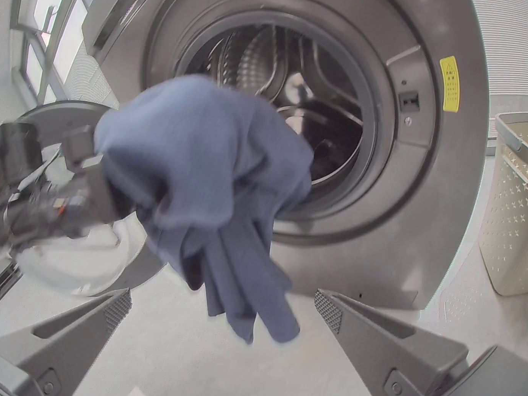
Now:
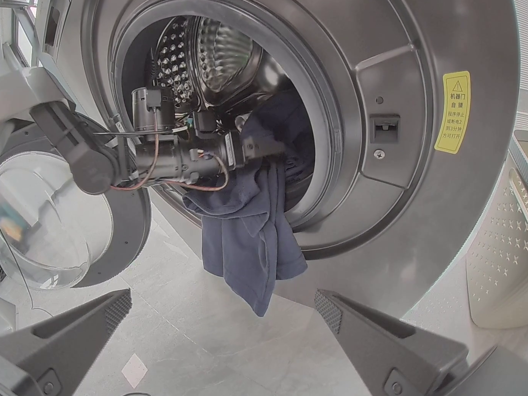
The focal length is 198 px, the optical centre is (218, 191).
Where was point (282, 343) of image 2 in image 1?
[324, 345]
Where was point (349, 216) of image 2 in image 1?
[390, 182]
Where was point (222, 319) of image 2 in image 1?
[256, 331]
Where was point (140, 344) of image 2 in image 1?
[164, 367]
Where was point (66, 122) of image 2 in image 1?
moved
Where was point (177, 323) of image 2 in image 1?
[206, 341]
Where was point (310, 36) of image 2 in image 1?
[357, 42]
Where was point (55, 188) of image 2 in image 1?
hidden
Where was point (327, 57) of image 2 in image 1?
[368, 56]
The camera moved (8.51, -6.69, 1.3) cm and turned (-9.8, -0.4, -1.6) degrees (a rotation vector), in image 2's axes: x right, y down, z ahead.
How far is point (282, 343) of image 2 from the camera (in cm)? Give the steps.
Same point in image 1: (324, 345)
Lens distortion: too large to triangulate
Estimated depth ≈ 38.9 cm
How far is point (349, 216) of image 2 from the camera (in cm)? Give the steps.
Same point in image 1: (390, 182)
Lens distortion: too large to triangulate
Estimated depth ≈ 18.5 cm
